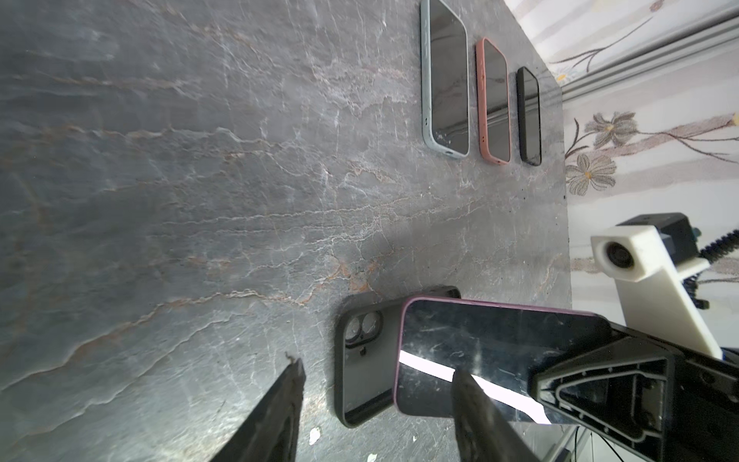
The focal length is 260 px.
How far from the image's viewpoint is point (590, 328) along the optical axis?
0.584 ft

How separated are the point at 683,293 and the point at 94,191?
1.049 ft

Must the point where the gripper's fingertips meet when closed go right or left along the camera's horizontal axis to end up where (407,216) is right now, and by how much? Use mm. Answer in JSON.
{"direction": "right", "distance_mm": 28}

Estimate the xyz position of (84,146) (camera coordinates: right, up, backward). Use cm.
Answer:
(-12.2, 3.1, -10.7)

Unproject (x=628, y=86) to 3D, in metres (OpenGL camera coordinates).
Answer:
(0.596, 0.316, -0.613)

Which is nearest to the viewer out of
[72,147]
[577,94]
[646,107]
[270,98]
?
[72,147]

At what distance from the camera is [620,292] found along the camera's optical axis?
0.193 meters

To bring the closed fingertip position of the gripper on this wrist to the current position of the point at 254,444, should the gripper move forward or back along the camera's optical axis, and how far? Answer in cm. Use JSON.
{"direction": "back", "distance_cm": 3.4}

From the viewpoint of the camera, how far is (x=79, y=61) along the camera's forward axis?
0.107m

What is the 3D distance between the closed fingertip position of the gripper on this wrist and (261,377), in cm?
9.0

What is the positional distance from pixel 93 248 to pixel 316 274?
104 millimetres

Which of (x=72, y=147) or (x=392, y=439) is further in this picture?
(x=392, y=439)

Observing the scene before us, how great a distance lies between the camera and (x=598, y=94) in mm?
656

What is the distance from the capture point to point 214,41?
13.9 centimetres

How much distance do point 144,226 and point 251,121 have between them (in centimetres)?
7.3

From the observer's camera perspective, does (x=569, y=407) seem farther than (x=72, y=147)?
Yes

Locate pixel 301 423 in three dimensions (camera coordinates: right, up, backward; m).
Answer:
(-0.048, -0.114, -0.161)

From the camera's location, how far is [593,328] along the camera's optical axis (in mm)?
178

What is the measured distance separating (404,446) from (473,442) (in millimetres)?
186

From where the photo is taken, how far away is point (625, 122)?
614 millimetres

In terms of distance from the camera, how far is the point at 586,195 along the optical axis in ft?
2.166

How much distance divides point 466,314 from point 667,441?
133 mm

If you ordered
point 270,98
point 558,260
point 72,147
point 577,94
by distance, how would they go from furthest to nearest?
point 577,94 > point 558,260 > point 270,98 > point 72,147

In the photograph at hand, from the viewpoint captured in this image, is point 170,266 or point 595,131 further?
point 595,131

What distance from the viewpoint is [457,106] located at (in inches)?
11.17

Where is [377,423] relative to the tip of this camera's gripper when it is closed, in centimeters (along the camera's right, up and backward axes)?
(0.0, -9.1, -10.6)

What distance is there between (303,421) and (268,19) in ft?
0.773
